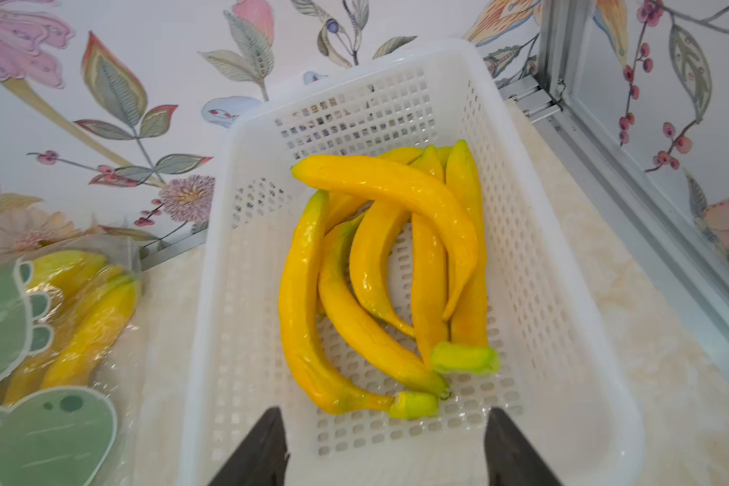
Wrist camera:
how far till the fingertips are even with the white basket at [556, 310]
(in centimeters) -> 11.9
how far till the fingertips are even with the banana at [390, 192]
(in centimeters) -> 22.4
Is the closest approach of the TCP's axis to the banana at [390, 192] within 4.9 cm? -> yes
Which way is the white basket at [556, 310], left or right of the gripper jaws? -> right
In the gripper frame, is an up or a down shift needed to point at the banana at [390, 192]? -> down
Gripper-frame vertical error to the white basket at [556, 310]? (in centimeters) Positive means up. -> -5.5
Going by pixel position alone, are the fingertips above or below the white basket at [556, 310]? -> below
